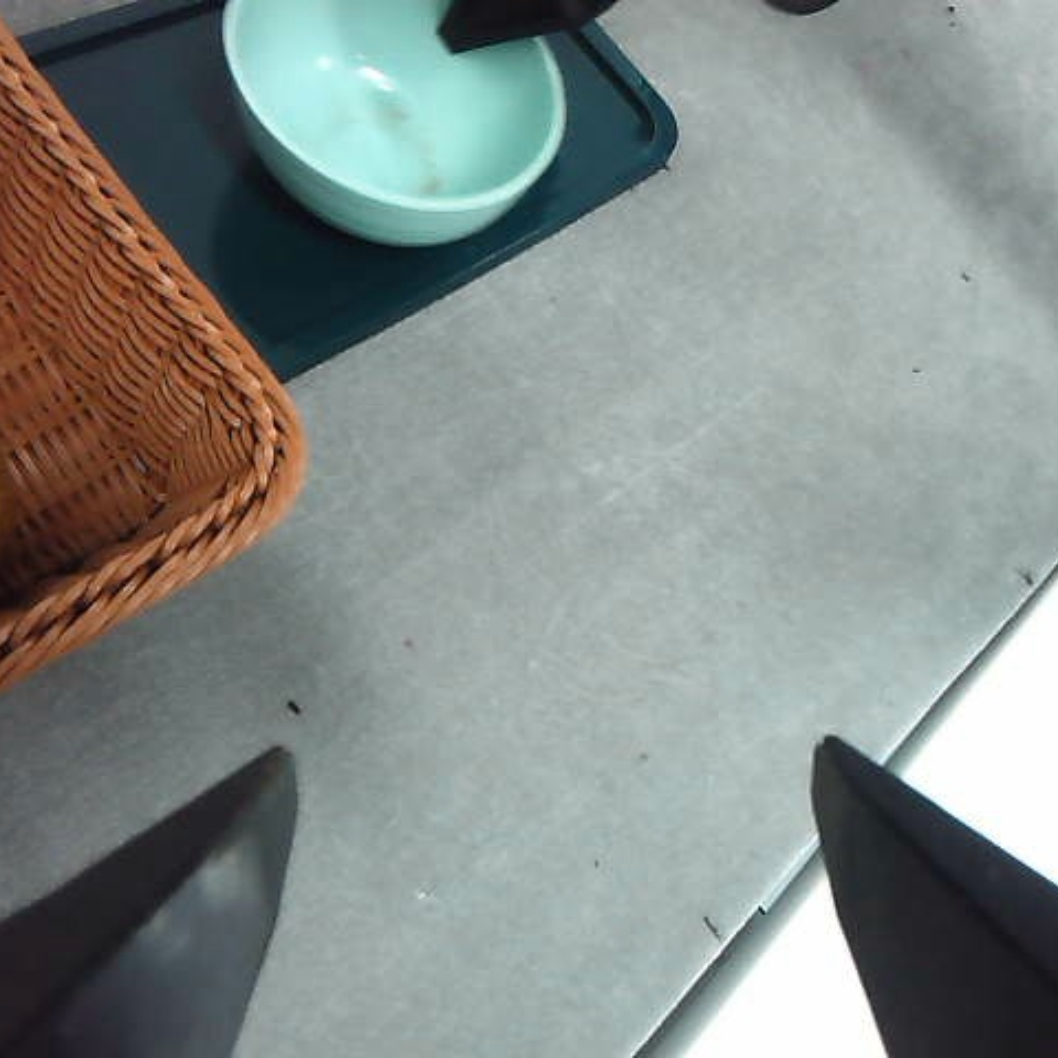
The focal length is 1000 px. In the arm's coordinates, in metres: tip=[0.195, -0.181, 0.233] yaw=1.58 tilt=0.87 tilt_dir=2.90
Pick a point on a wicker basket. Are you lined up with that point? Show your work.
Wicker basket: at (153, 435)
Where the gripper would land if it went straight down: (369, 934)
Gap right in the image ≈ -0.084 m
Gap up in the image ≈ 0.143 m
Image right, in the arm's axes = (cos(yaw), sin(yaw)) = (cos(1.58), sin(1.58)) = (-0.009, 1.000)
Image up, in the arm's axes = (-sin(yaw), cos(yaw)) = (-1.000, -0.009)
Move = gap right * image right + gap up * image up = -0.084 * (-0.009, 1.000) + 0.143 * (-1.000, -0.009) = (-0.142, -0.085) m
New position = tip + move = (0.195, -0.181) + (-0.142, -0.085) = (0.053, -0.266) m
Distance to move = sqrt((-0.142)^2 + (-0.085)^2) = 0.165 m
Lined up (within 0.02 m)? 0.165 >= 0.02, so no
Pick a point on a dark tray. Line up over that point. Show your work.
Dark tray: at (137, 71)
Where the gripper would land if it went straight down: (369, 934)
Gap right in the image ≈ -0.117 m
Gap up in the image ≈ 0.307 m
Image right, in the arm's axes = (cos(yaw), sin(yaw)) = (cos(1.58), sin(1.58)) = (-0.009, 1.000)
Image up, in the arm's axes = (-sin(yaw), cos(yaw)) = (-1.000, -0.009)
Move = gap right * image right + gap up * image up = -0.117 * (-0.009, 1.000) + 0.307 * (-1.000, -0.009) = (-0.306, -0.120) m
New position = tip + move = (0.195, -0.181) + (-0.306, -0.120) = (-0.111, -0.301) m
Distance to move = sqrt((-0.306)^2 + (-0.120)^2) = 0.329 m
Lined up already (within 0.02 m)? 0.329 >= 0.02, so no
